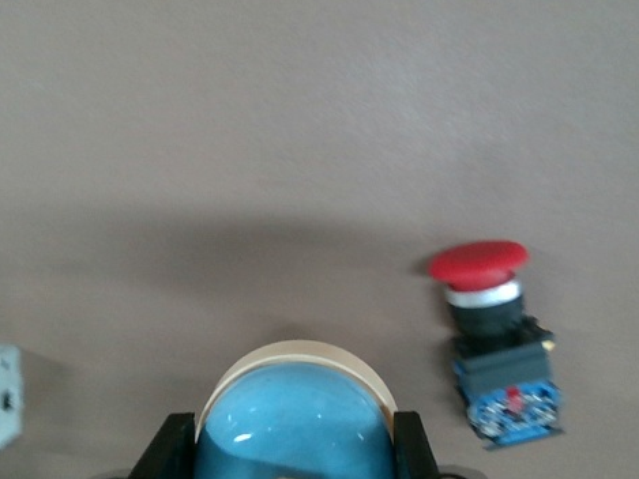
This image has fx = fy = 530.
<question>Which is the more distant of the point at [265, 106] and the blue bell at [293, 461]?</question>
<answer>The point at [265, 106]</answer>
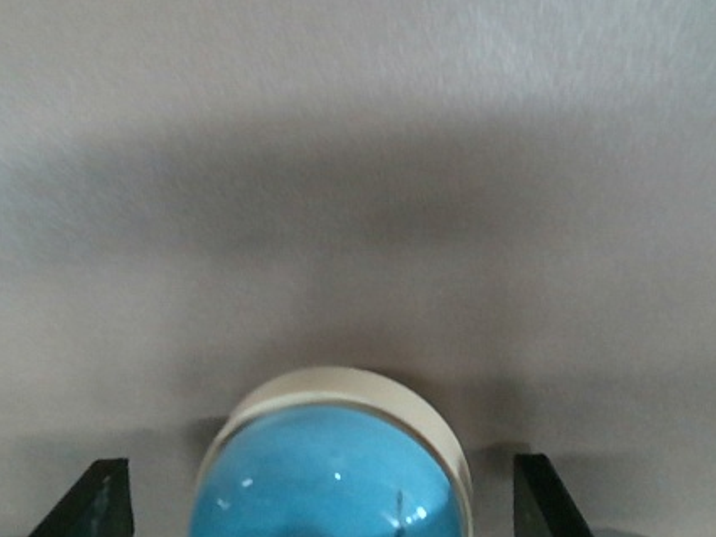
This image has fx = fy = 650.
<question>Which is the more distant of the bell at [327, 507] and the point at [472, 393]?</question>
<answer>The point at [472, 393]</answer>
